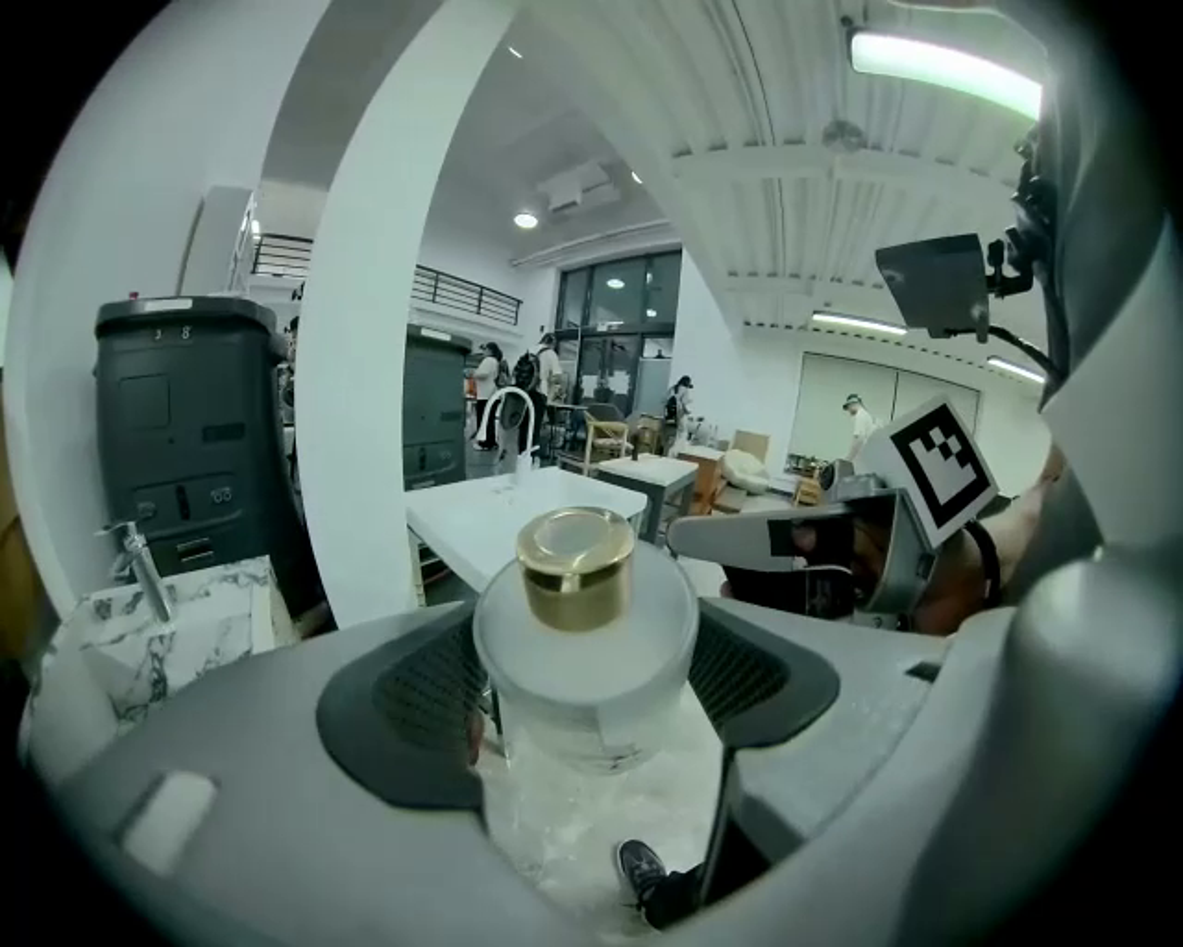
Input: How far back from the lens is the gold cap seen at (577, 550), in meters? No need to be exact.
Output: 0.06
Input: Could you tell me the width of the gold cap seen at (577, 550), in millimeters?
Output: 24
